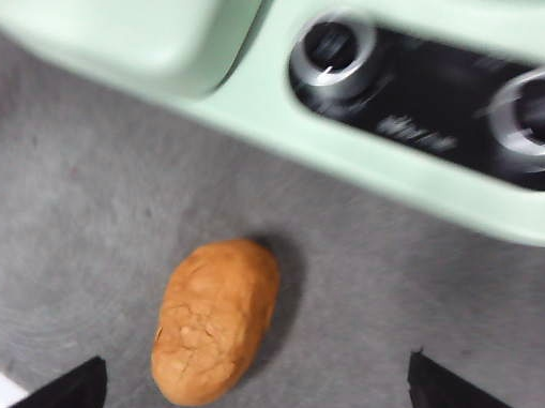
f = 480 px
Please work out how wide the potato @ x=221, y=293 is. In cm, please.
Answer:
5.4 cm or so.
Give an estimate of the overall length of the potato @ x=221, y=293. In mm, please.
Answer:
It comes to about 86 mm.
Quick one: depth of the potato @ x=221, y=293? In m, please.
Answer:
0.236 m.
